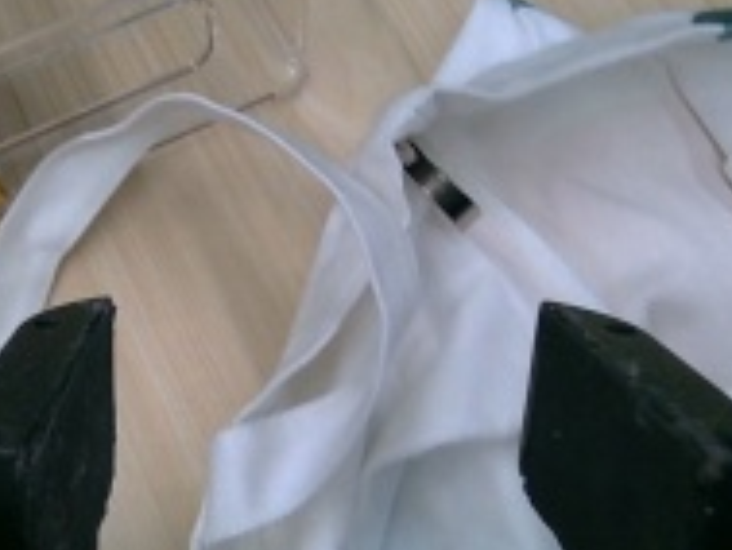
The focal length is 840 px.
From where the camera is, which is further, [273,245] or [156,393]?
[273,245]

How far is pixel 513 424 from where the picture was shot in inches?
8.61

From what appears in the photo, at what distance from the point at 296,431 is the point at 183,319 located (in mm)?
73

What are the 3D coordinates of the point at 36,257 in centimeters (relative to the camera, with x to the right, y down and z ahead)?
(-10.1, -0.5, 24.8)

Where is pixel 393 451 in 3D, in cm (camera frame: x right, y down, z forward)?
(0.6, 4.3, 20.8)

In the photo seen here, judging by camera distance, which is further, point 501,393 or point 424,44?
point 424,44

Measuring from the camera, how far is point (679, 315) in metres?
0.24

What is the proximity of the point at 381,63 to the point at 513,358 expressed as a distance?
0.389 feet

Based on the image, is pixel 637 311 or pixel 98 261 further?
pixel 98 261

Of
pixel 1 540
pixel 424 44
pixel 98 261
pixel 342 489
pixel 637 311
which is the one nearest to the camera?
pixel 1 540

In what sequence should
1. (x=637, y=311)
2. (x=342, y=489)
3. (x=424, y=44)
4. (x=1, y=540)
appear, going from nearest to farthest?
(x=1, y=540) < (x=342, y=489) < (x=637, y=311) < (x=424, y=44)

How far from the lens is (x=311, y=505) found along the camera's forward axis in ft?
0.67

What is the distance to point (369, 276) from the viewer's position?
0.629 ft

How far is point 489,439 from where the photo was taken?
0.739 ft

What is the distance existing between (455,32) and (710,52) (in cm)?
8.2

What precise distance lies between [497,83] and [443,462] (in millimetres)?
100

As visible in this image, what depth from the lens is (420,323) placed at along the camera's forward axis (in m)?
0.24

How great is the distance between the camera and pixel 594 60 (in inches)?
8.53

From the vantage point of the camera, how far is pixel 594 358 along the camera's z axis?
9.0cm

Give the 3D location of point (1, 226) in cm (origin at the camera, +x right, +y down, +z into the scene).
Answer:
(-10.8, -1.5, 23.7)

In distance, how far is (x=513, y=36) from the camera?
26.4 cm

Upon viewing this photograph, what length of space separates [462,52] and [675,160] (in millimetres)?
71

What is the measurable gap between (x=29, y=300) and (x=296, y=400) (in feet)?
0.32
